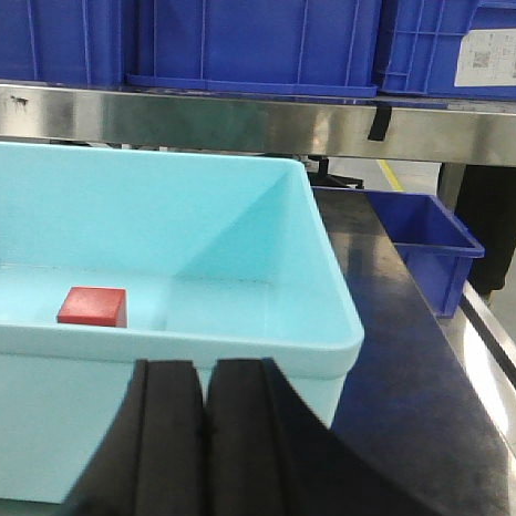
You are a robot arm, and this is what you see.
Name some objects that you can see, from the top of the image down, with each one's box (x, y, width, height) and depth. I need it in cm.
- blue plastic crate: [127, 0, 254, 96], 74.6 cm
- blue plastic crate: [362, 190, 122, 127], 115.0 cm
- red cube: [58, 287, 69, 41], 30.7 cm

